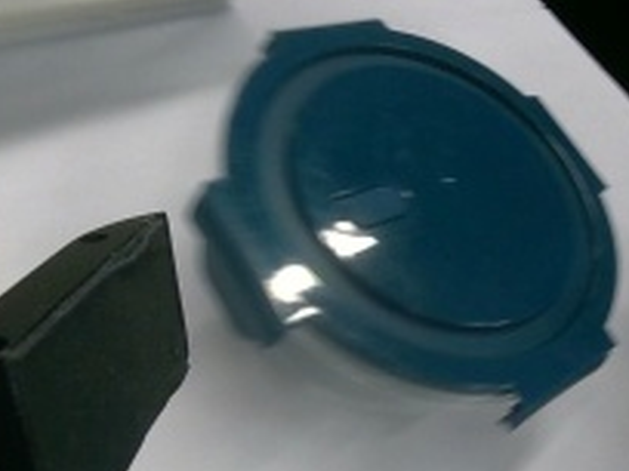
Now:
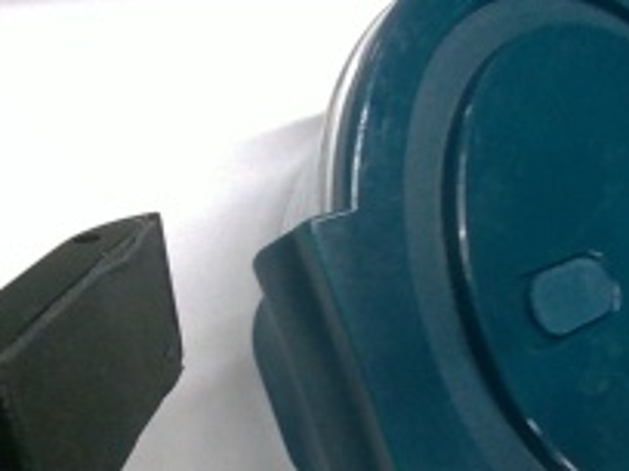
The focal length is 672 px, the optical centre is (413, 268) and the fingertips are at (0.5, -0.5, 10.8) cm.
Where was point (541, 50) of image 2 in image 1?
[344, 84]
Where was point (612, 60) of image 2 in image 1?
[395, 80]
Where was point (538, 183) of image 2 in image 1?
[345, 152]
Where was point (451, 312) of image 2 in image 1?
[295, 219]
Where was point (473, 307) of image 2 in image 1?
[309, 215]
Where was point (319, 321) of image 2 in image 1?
[217, 232]
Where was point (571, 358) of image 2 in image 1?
[380, 237]
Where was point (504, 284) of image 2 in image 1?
[325, 202]
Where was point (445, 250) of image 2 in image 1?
[287, 190]
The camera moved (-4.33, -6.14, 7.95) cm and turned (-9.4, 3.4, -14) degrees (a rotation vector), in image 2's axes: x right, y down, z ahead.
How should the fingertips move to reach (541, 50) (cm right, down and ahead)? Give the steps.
In image 1: (344, 84)
Lens distortion: small
With the camera's turn undone = (344, 84) rotated by (9.4, -3.4, 14) degrees = (362, -59)
Disparity in x = 362 - 541 = -179 px
Pixels from centre = 362 - 413 = -51 px
Depth = (focal length · move right - pixels from centre · move ahead) / disparity = (672 · (-4.33) - (-51) · 7.95) / (-179) = (-2909.76 - (-405.45)) / (-179) = -2504.31 / (-179) = 14.0 cm
Right of the camera = (x - centre x) · depth / focal length = (541 - 413) · 14.0 / 672 = 2.7 cm
Down from the camera = (y - centre y) · depth / focal length = (50 - 268) · 14.0 / 672 = -4.5 cm
Offset = (right, down, depth) - fingertips = (2.7, -4.5, 14.0) - (0.5, -0.5, 10.8) = (2.2, -4.0, 3.2) cm
Would closing now pinch that exact spot? no
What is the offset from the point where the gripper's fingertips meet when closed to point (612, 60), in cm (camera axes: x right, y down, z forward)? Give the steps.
In image 1: (395, 80)
Lens distortion: small
With the camera's turn undone = (395, 80) rotated by (9.4, -3.4, 14) degrees = (416, -49)
Disparity in x = 416 - 612 = -196 px
Pixels from centre = 416 - 413 = 3 px
Depth = (focal length · move right - pixels from centre · move ahead) / disparity = (672 · (-4.33) - 3 · 7.95) / (-196) = (-2909.76 - 23.85) / (-196) = -2933.61 / (-196) = 15.0 cm
Right of the camera = (x - centre x) · depth / focal length = (612 - 413) · 15.0 / 672 = 4.4 cm
Down from the camera = (y - centre y) · depth / focal length = (60 - 268) · 15.0 / 672 = -4.6 cm
Offset = (right, down, depth) - fingertips = (4.4, -4.6, 15.0) - (0.5, -0.5, 10.8) = (3.9, -4.1, 4.2) cm
Would closing now pinch that exact spot? no
